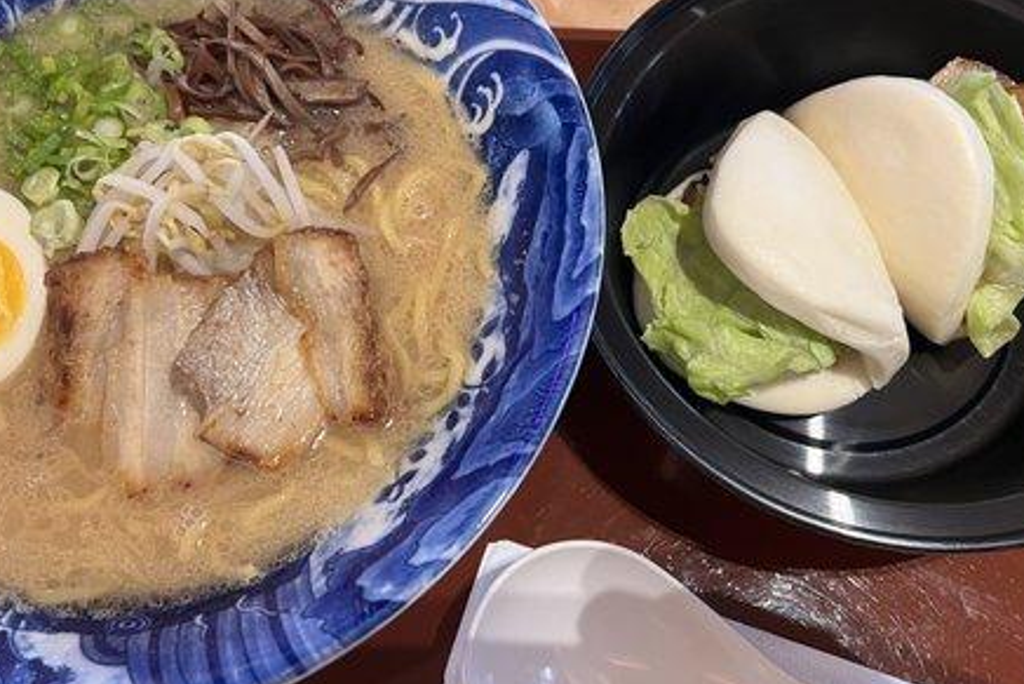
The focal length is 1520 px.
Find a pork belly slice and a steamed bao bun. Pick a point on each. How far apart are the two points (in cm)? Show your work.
Pork belly slice: at (128, 365), depth: about 40.9 cm
Steamed bao bun: at (802, 262), depth: about 39.6 cm
Gap across the image: about 18.1 cm
Depth gap = 40.9 - 39.6 = 1.3 cm
Straight-line distance = sqrt(gap across the image^2 + depth gap^2) = sqrt(18.1^2 + 1.3^2) = 18.1 cm
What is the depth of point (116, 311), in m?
0.416
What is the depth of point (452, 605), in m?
0.413
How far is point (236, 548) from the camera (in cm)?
39.3
